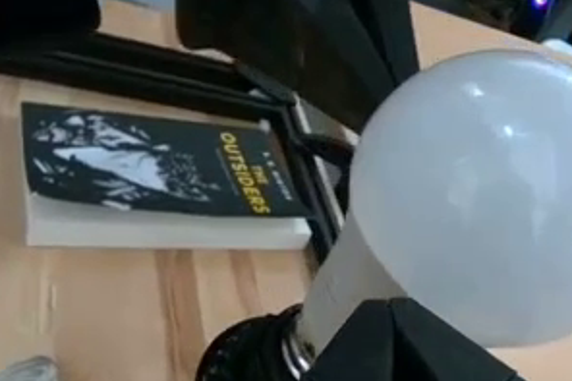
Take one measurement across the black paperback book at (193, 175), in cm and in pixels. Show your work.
Actual size ≈ 20.0 cm
Edges: (25, 173), (288, 177)
Apparent size = √((288 − 25)² + (177 − 173)²) = 263 px
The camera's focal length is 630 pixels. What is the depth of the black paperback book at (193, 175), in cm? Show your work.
Depth = focal length × actual size / apparent size = 630 × 20.0 / 263 = 47.9 cm
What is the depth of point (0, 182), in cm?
43.1
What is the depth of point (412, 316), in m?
0.097
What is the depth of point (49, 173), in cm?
42.6
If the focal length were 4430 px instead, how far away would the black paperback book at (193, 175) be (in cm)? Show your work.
Depth = focal length × actual size / apparent size = 4430 × 20.0 / 263 = 336.9 cm
